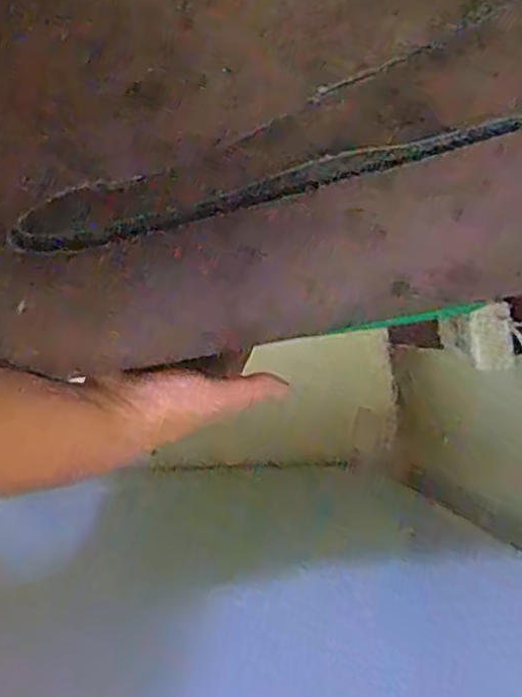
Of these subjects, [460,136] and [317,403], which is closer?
[460,136]

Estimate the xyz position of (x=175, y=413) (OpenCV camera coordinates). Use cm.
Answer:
(-5.4, 3.6, 40.7)

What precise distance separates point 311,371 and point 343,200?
30.19 inches

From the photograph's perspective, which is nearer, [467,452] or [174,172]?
[174,172]

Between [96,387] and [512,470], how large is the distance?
73.6cm

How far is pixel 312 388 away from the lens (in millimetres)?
1139

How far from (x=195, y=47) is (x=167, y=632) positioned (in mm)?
464

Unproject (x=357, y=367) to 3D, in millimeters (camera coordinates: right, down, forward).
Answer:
(146, 18, 1132)

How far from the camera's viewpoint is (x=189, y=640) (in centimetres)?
59.4

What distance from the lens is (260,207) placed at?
1.266 feet

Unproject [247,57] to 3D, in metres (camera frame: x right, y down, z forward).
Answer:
(-0.007, -0.180, 0.379)

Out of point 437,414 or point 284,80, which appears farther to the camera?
point 437,414

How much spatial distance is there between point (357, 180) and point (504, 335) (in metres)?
0.397

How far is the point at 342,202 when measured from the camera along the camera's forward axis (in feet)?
1.285

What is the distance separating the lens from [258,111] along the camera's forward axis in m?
0.382

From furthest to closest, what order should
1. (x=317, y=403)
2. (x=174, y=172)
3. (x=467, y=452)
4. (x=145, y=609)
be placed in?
1. (x=317, y=403)
2. (x=467, y=452)
3. (x=145, y=609)
4. (x=174, y=172)

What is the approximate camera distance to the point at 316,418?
1122mm

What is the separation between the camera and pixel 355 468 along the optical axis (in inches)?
41.66

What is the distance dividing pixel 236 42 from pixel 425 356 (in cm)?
79.1

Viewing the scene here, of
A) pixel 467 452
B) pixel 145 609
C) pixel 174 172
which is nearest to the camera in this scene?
pixel 174 172

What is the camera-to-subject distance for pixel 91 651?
0.545 metres

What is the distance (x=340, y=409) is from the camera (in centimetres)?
111.7

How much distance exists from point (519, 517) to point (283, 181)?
28.14 inches
